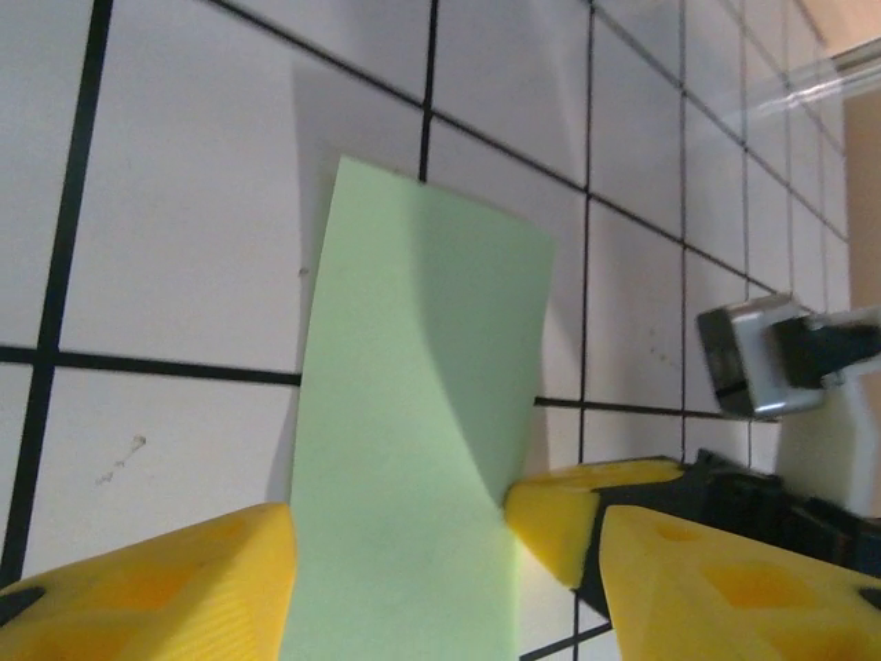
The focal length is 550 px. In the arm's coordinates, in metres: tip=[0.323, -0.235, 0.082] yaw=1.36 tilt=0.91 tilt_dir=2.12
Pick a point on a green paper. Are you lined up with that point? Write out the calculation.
Green paper: pixel (420, 364)
Going straight down, the gripper lands at: (261, 482)
Gap right in the image: about 0.054 m
Gap up in the image: about 0.034 m
Image right, in the arm's axes = (cos(yaw), sin(yaw)) = (cos(1.36), sin(1.36)) = (0.209, 0.978)
Image up, in the arm's axes = (-sin(yaw), cos(yaw)) = (-0.978, 0.209)
Move = gap right * image right + gap up * image up = 0.054 * (0.209, 0.978) + 0.034 * (-0.978, 0.209) = (-0.022, 0.060) m
New position = tip + move = (0.323, -0.235) + (-0.022, 0.060) = (0.301, -0.175) m
Distance to move = sqrt((-0.022)^2 + 0.060^2) = 0.064 m
Lined up (within 0.02 m)? 0.064 >= 0.02, so no
